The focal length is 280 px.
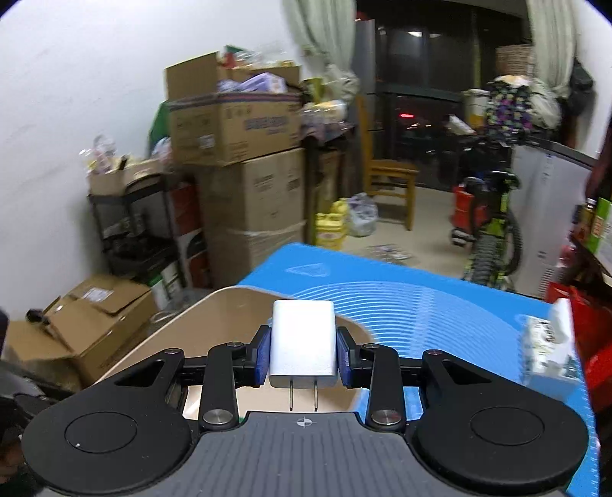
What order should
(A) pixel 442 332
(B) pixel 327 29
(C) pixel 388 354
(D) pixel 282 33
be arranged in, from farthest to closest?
(D) pixel 282 33 → (B) pixel 327 29 → (A) pixel 442 332 → (C) pixel 388 354

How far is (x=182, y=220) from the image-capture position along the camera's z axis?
3.436ft

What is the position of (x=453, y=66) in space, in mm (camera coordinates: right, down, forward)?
(1501, -2075, 2070)

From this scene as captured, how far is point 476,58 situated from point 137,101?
299.3 cm

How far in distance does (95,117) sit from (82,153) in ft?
0.662

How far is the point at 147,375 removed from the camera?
3.02 inches

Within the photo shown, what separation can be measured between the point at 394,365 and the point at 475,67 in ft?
10.753

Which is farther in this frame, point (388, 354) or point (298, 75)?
point (298, 75)

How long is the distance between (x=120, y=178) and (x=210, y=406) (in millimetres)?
967

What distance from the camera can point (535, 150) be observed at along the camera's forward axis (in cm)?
103.2

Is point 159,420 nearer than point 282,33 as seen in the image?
Yes

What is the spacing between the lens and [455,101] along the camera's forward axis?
2274 mm

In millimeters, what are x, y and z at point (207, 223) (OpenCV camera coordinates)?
(-388, -186, 1076)

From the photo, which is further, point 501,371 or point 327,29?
point 327,29

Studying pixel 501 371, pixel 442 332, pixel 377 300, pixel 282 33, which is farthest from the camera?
pixel 282 33

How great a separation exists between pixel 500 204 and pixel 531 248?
58.2 centimetres

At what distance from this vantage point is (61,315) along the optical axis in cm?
68.7

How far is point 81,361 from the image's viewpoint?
628 mm

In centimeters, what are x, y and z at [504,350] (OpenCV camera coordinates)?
(32.8, 13.2, 37.7)

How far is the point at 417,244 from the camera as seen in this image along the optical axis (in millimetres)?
1741

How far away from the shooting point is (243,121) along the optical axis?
80.3 centimetres

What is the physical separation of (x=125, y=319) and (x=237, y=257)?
48.3cm

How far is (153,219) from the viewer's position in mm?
1056
